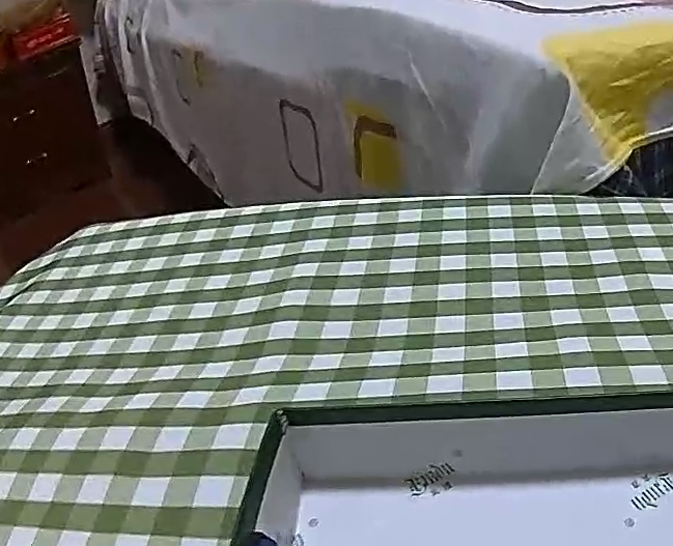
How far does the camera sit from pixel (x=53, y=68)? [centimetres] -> 177.7 centimetres
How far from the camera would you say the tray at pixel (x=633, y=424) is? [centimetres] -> 18.6 centimetres
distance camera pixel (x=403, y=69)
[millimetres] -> 546 millimetres
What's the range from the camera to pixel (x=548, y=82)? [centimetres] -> 40.6 centimetres
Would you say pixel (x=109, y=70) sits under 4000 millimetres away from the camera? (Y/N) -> Y
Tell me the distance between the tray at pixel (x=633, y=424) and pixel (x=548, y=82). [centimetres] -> 28.8 centimetres
